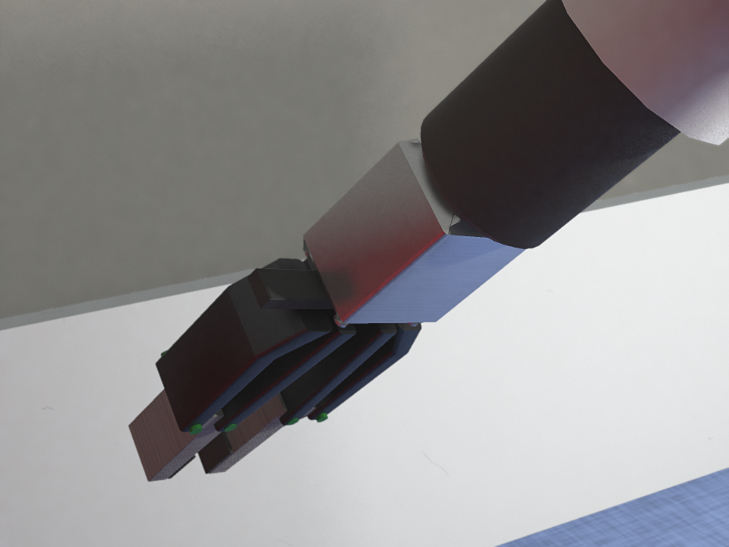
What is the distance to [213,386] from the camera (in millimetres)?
382

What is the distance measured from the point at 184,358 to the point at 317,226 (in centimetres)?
6.7

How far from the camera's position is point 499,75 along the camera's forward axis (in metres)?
0.32

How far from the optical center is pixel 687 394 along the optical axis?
0.98 meters

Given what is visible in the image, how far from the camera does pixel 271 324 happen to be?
1.209 feet

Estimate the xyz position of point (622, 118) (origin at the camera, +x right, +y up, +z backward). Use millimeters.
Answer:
(66, 40, -306)

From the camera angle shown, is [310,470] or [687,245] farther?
[687,245]

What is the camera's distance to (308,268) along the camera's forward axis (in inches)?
15.13

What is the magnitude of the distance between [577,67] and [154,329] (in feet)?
1.58

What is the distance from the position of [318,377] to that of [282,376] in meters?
0.03

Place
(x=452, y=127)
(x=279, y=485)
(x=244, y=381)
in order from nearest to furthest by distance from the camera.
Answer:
1. (x=452, y=127)
2. (x=244, y=381)
3. (x=279, y=485)

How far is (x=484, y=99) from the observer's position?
12.73 inches

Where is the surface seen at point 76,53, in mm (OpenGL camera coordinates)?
(-574, 438, -2365)

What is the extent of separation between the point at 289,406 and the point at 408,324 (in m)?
0.06

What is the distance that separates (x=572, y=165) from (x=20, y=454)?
1.647 feet

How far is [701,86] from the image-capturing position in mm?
288

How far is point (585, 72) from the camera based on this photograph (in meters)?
0.30

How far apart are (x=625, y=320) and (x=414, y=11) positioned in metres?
1.76

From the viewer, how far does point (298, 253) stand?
264.6cm

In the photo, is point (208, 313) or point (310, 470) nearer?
point (208, 313)

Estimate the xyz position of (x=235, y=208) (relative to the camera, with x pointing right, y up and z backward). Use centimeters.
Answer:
(-28.0, 14.0, -256.8)

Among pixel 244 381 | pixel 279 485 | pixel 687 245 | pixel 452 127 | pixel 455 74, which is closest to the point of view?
pixel 452 127
